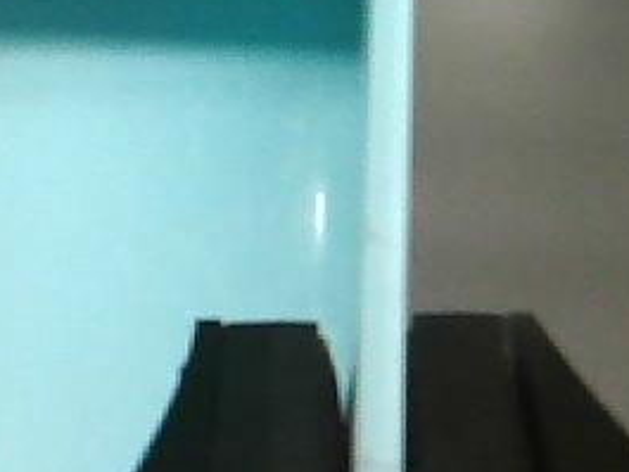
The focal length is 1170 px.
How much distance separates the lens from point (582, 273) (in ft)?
4.395

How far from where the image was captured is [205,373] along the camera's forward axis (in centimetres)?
10.9

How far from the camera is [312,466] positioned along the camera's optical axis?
0.321ft

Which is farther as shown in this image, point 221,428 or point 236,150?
point 236,150

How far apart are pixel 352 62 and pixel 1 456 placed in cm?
10.3

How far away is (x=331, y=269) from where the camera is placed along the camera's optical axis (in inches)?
9.08

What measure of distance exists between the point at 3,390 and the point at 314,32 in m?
0.096

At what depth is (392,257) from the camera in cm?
11.8

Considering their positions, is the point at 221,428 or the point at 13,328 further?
the point at 13,328

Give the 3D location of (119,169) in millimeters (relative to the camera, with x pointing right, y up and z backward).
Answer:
(-38, 13, -234)

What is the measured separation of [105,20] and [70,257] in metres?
0.056

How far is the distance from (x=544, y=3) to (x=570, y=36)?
75 millimetres

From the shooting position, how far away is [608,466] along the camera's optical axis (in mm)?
91

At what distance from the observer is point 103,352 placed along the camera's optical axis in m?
0.225

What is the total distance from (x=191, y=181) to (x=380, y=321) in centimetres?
12.4

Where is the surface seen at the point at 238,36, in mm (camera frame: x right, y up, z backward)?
(-16, 42, -247)

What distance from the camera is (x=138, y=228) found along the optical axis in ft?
0.750

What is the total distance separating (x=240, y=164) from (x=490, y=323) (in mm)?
128

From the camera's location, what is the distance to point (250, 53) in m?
0.244

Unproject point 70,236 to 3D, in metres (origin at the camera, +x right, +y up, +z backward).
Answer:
(-0.047, 0.000, -0.229)
